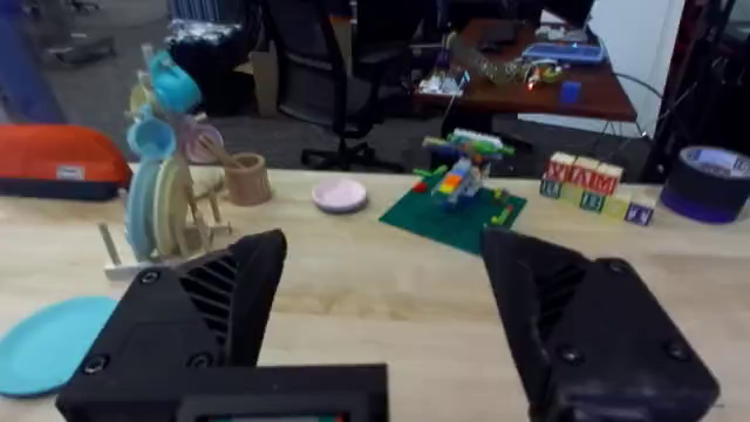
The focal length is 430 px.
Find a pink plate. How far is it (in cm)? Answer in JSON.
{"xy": [340, 194], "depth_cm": 63.5}
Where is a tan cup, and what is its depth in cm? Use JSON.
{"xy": [249, 186], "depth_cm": 60.6}
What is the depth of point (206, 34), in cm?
317.6
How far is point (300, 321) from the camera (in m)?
0.44
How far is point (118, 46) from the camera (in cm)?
507.0
